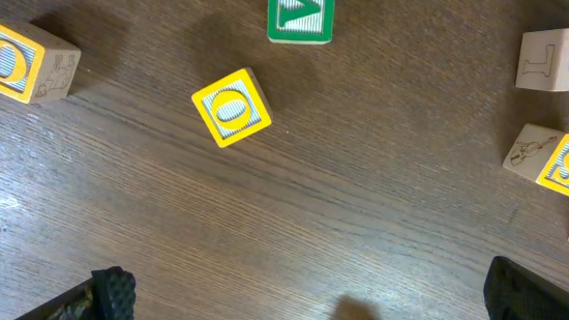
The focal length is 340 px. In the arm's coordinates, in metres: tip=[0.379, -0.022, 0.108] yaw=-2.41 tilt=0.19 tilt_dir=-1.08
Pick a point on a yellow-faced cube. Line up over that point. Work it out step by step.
Yellow-faced cube: pixel (231, 102)
Going straight down, the gripper lands at: (290, 168)
Error right in the image ~ -0.030 m
Error up in the image ~ 0.043 m
Image right, in the arm's axes = (cos(yaw), sin(yaw)) = (cos(-2.41), sin(-2.41)) = (-0.744, -0.668)
Image up, in the arm's axes = (-sin(yaw), cos(yaw)) = (0.668, -0.744)
Move = error right * image right + error up * image up = -0.030 * (-0.744, -0.668) + 0.043 * (0.668, -0.744) = (0.051, -0.012) m
New position = tip + move = (0.379, -0.022) + (0.051, -0.012) = (0.430, -0.034) m
Distance to move = sqrt(0.051**2 + (-0.012)**2) = 0.052 m
Lined up before the move (within 0.02 m)? 0.052 >= 0.02, so no
